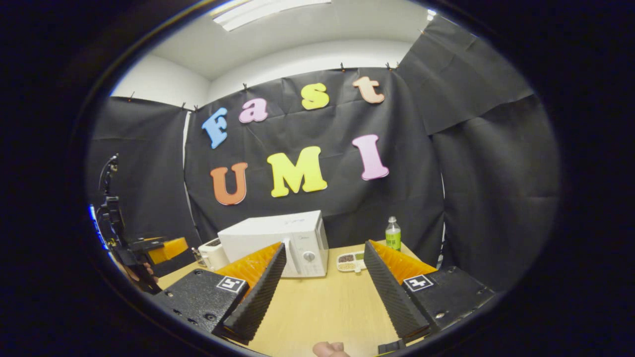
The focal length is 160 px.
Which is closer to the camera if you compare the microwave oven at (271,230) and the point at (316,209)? The microwave oven at (271,230).
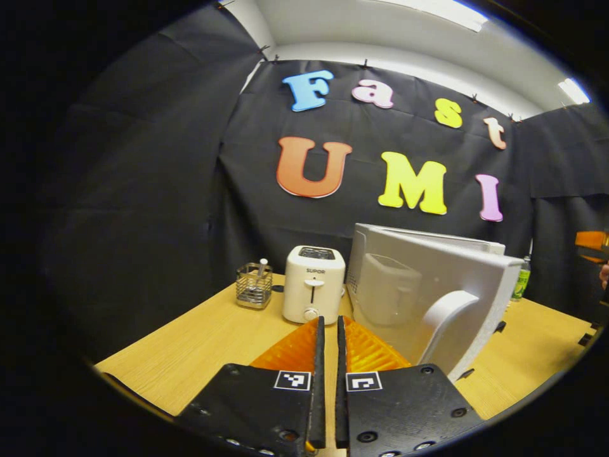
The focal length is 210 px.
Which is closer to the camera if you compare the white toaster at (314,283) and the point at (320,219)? The white toaster at (314,283).
